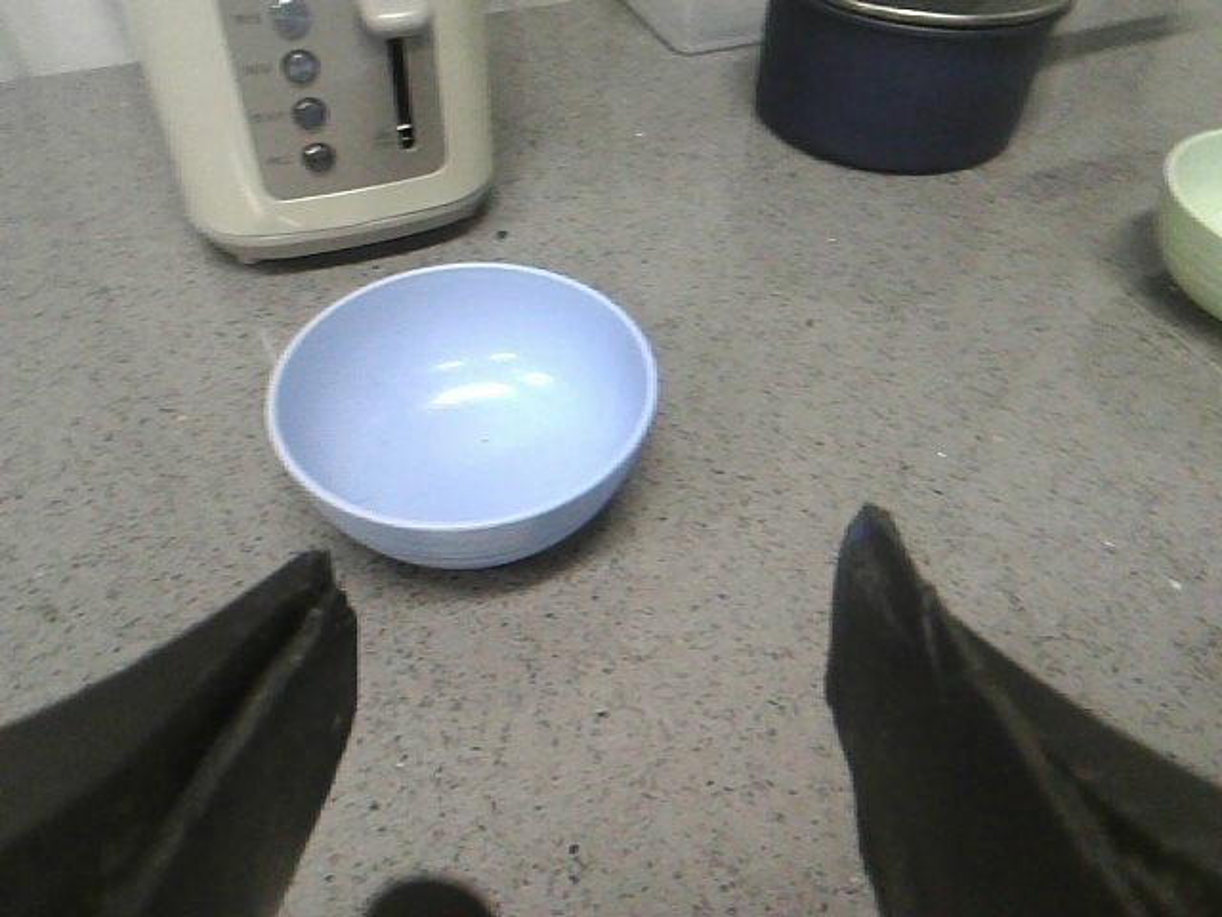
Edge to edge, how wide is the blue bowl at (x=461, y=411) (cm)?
12.8 centimetres

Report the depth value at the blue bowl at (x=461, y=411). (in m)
0.380 metres

